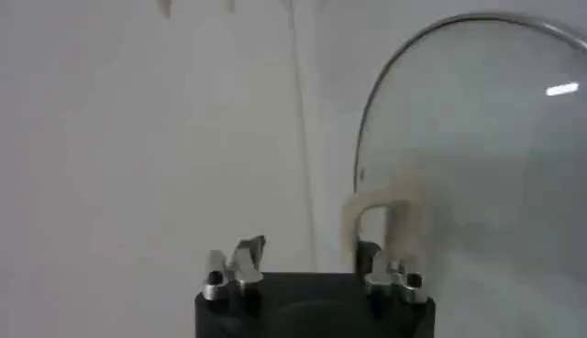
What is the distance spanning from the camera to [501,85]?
155mm

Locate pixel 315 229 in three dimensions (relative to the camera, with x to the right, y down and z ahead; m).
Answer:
(0.051, 0.123, 0.624)

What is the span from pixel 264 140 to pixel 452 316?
46.3 centimetres

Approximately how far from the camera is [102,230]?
59.1 cm

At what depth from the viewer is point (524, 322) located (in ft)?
0.544

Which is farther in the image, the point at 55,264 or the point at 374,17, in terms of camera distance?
the point at 55,264

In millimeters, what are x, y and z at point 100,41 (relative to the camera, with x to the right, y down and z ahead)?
(-355, -237, 558)

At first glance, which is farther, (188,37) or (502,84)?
(188,37)

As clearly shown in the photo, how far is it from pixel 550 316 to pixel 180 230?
1.922 ft

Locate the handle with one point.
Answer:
(381, 221)

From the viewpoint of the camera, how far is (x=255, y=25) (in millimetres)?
598

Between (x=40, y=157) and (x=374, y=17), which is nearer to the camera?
(x=374, y=17)

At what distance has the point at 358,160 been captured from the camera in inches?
13.51

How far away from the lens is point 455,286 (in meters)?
0.219

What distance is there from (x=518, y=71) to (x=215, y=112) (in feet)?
1.742

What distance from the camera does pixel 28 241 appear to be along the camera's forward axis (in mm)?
571

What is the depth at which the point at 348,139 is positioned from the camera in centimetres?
38.8

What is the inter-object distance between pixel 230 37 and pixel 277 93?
5.54 inches
